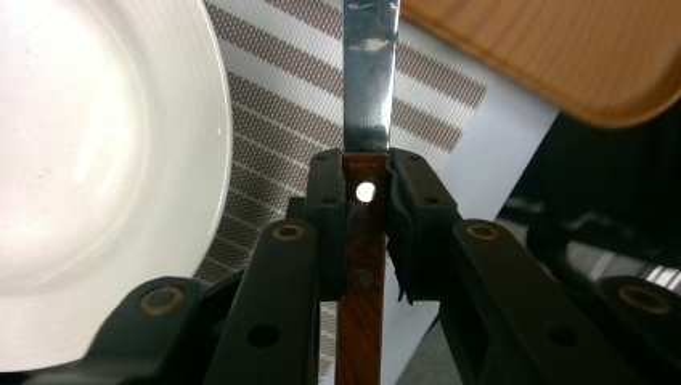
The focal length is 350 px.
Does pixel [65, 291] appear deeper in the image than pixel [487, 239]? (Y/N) Y.
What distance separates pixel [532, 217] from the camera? 7.3in.
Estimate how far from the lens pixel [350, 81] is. 3.8in.
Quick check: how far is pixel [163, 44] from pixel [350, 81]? 3.2in.
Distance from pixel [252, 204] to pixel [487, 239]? 4.9in.
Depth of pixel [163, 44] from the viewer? 5.1in.
